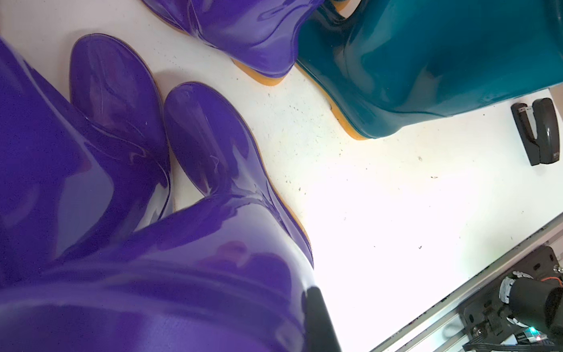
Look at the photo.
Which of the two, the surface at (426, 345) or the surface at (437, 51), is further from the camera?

surface at (426, 345)

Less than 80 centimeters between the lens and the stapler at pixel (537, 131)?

Yes.

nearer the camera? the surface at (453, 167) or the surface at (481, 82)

surface at (481, 82)

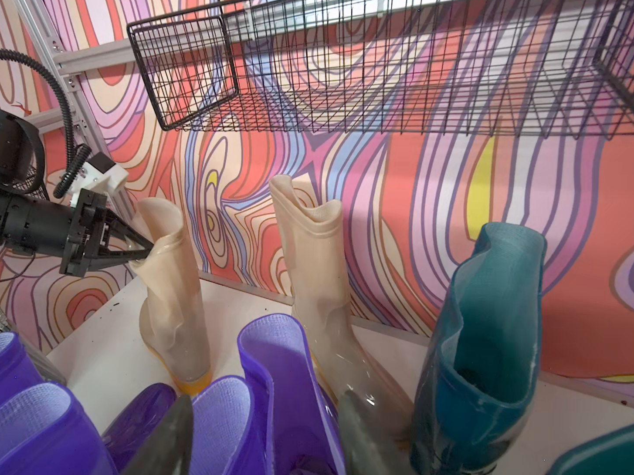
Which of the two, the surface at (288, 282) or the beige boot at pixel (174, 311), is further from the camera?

surface at (288, 282)

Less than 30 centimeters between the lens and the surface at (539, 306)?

Yes.

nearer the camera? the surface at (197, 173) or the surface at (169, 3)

surface at (169, 3)

